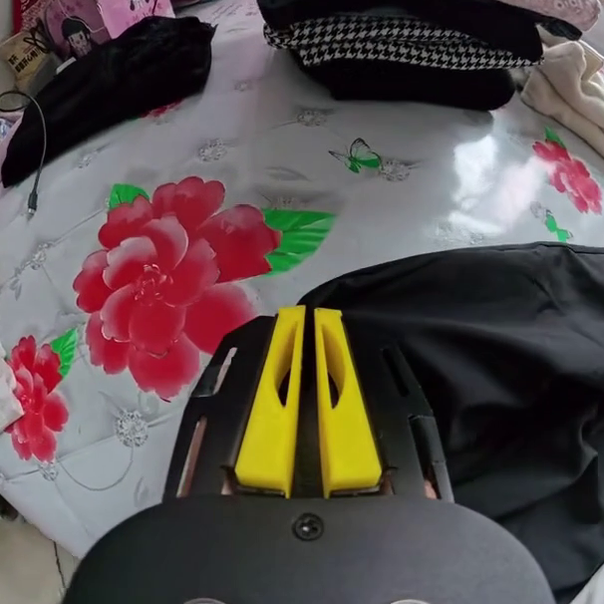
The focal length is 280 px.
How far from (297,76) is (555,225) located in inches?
17.94

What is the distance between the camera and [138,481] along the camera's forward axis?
214 mm

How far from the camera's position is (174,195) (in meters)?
0.302

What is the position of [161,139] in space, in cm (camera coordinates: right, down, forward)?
(-20.1, -23.2, 33.5)

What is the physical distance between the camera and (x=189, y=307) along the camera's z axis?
26.4 cm

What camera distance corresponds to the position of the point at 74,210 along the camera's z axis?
0.310 m

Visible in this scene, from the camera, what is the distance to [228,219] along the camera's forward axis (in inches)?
11.41

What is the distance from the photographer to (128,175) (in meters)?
0.318

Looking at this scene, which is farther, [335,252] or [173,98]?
[173,98]

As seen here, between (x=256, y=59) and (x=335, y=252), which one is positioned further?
(x=256, y=59)

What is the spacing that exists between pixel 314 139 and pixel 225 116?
5.43 inches

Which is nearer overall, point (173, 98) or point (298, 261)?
point (298, 261)

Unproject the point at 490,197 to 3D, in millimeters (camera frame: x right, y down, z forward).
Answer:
(243, -137, 299)

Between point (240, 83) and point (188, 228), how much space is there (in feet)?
0.930

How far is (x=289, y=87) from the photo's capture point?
360 mm

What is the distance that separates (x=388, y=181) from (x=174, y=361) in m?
0.301

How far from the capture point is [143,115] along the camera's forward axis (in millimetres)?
358

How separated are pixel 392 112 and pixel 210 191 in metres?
0.282

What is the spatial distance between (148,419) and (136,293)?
0.423 ft

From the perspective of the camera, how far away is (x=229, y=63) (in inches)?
15.46

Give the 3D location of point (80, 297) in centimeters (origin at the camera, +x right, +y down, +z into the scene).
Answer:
(-26.2, -0.7, 27.3)
